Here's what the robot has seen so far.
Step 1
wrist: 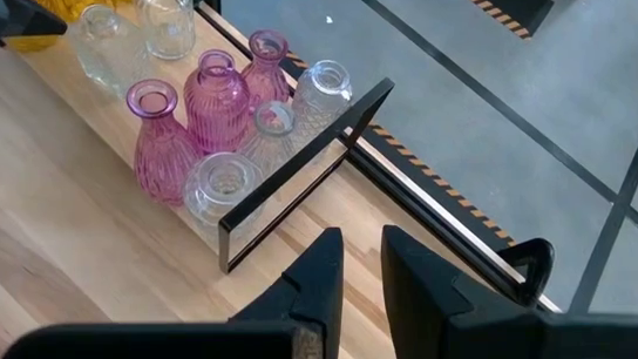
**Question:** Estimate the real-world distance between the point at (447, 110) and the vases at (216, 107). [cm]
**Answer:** 159.1 centimetres

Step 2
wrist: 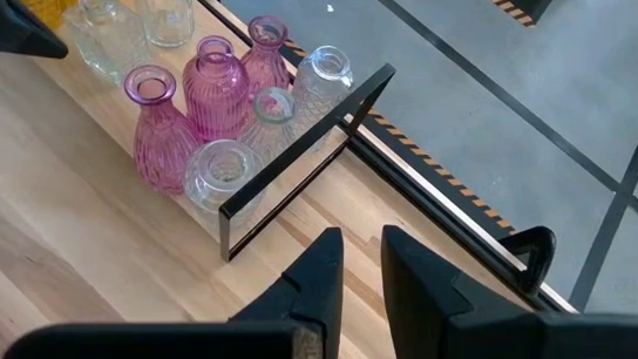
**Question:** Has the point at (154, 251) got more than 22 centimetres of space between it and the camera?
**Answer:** yes

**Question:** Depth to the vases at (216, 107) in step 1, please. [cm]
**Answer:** 34.5 centimetres

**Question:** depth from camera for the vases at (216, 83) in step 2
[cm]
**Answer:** 33.5 centimetres

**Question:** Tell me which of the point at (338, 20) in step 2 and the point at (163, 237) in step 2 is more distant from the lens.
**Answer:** the point at (338, 20) in step 2

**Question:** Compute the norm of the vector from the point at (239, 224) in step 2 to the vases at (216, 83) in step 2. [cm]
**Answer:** 13.3 centimetres

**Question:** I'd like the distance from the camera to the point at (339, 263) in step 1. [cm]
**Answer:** 8.2 centimetres

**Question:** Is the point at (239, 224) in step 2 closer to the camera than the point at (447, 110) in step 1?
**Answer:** yes

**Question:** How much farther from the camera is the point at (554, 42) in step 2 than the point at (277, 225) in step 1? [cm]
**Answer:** 162.5 centimetres

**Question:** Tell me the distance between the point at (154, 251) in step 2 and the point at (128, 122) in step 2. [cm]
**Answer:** 14.2 centimetres

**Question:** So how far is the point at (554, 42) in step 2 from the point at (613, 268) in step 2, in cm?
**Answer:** 124.5 centimetres

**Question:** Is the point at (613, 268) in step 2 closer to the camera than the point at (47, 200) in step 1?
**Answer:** no

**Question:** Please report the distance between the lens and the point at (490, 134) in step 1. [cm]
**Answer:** 175.3 centimetres

